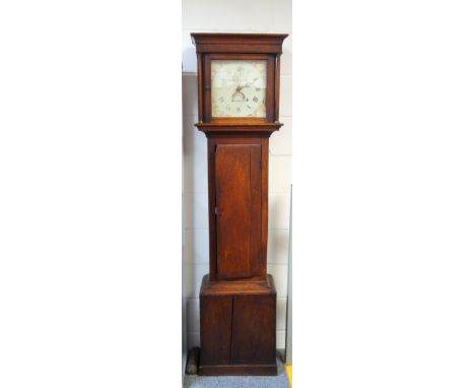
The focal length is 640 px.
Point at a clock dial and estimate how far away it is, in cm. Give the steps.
Pixel: (239, 87)
Edges: (234, 116), (242, 60)
Size in pixels = sqrt((242 - 234)^2 + (116 - 60)^2) = 57 px
True size ≈ 31.3 cm
Distance from the camera = focal length * true size / size in pixels = 640 * 31.3 / 57 = 351.4 cm
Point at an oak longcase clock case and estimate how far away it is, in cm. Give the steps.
Pixel: (238, 198)
Edges: (238, 34), (238, 372)
Size in pixels = 372 - 34 = 338 px
True size ≈ 189.0 cm
Distance from the camera = focal length * true size / size in pixels = 640 * 189.0 / 338 = 357.9 cm
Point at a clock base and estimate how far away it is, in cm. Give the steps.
Pixel: (238, 328)
Edges: (238, 280), (238, 375)
Size in pixels = 375 - 280 = 95 px
True size ≈ 53.5 cm
Distance from the camera = focal length * true size / size in pixels = 640 * 53.5 / 95 = 360.4 cm
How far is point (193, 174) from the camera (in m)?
3.881
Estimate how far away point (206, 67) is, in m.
3.520
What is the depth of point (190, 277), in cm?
394.7
